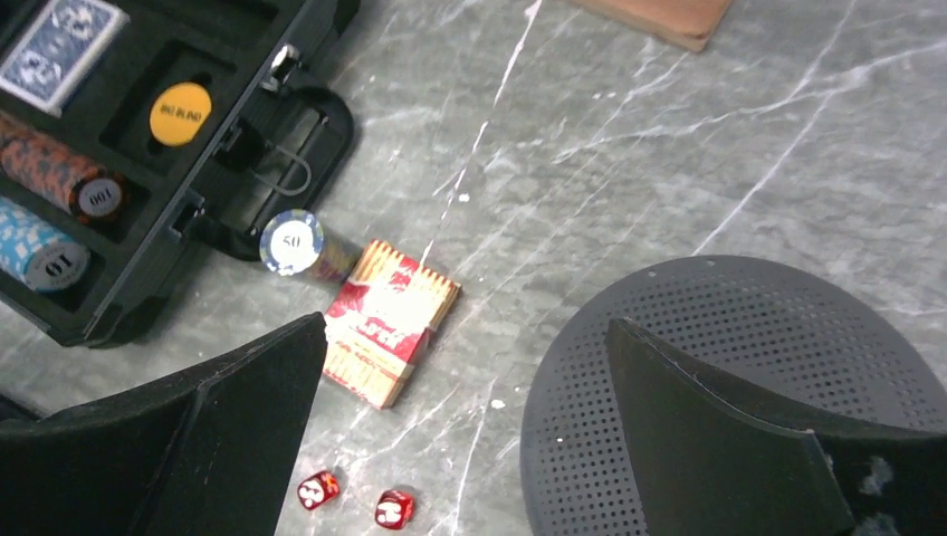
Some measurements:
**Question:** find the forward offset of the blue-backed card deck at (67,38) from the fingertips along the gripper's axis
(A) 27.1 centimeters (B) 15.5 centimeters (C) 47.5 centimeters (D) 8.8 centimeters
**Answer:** A

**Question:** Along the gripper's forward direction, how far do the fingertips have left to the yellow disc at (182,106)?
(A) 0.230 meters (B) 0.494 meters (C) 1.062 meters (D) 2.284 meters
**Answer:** A

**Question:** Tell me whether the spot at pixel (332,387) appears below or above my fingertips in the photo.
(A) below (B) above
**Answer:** A

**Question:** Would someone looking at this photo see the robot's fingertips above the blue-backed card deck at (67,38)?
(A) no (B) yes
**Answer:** A

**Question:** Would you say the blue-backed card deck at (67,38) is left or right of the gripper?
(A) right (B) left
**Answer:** B

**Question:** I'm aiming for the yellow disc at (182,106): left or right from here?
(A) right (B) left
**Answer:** B

